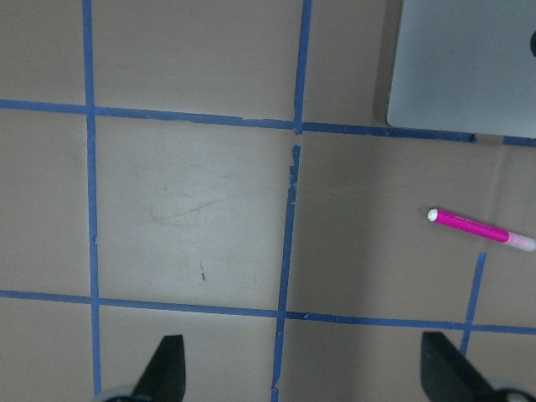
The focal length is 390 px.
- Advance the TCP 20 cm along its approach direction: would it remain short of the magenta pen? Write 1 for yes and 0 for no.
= 1
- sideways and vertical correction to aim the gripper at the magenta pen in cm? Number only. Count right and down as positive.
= +18.5, -0.6
